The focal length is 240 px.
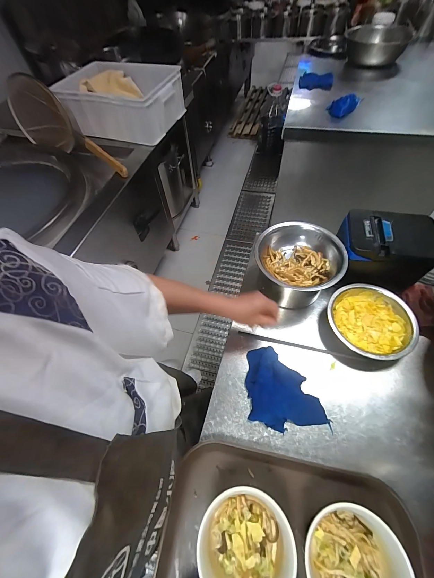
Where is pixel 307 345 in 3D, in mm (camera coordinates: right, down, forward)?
(206, 128, 538)

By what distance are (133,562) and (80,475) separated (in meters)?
0.135

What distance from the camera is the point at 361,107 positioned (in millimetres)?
1174

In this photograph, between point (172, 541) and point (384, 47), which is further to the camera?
point (384, 47)

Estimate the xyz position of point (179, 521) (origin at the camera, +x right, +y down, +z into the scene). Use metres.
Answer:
(-0.061, 0.383, 0.389)

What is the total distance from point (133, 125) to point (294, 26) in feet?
5.791

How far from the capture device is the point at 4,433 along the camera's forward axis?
15.1 cm

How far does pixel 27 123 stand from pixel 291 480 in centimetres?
159.9

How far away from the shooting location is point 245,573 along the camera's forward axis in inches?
13.04

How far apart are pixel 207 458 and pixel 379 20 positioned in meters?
2.429

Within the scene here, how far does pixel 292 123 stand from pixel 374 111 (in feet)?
1.545

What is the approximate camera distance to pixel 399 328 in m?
0.511

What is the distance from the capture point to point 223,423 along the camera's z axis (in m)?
0.459

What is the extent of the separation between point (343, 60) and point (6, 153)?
199.4 cm

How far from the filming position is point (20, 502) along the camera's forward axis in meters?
0.152

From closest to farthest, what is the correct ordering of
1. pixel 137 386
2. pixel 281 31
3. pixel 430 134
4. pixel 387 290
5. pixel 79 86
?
1. pixel 137 386
2. pixel 387 290
3. pixel 79 86
4. pixel 430 134
5. pixel 281 31

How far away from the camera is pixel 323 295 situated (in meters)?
0.604

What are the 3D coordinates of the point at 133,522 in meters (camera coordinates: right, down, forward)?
(-0.074, 0.207, 0.210)

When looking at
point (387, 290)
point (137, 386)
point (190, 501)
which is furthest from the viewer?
point (387, 290)

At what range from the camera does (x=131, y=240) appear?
1.638 meters

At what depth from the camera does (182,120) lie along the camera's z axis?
48.75 inches

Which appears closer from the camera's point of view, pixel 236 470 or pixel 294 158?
pixel 236 470
